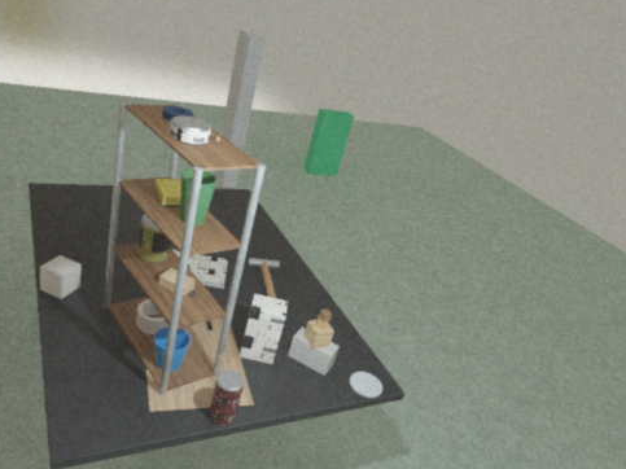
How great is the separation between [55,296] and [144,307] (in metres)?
0.26

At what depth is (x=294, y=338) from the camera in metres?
1.50

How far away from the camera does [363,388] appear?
1.48 metres

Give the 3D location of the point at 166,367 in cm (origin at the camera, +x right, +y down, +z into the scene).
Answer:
(-34.5, 31.4, 123.9)

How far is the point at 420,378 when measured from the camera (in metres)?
2.60

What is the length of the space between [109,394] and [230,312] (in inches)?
13.47

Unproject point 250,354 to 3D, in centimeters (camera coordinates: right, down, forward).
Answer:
(-17.3, 33.2, 146.4)

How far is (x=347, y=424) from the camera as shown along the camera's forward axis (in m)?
2.22

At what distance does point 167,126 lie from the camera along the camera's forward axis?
1.18 meters

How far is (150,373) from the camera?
1.33 meters

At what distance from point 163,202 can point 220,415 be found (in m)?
0.52

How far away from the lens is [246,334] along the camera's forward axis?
1.43 m

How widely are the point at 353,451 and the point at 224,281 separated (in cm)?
90.2

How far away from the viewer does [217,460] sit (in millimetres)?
1906

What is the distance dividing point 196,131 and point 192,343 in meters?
0.63

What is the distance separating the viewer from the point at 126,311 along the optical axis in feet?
4.94

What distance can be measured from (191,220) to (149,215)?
7.97 inches

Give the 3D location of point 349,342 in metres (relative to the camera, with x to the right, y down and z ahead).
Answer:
(0.113, 0.337, 1.654)
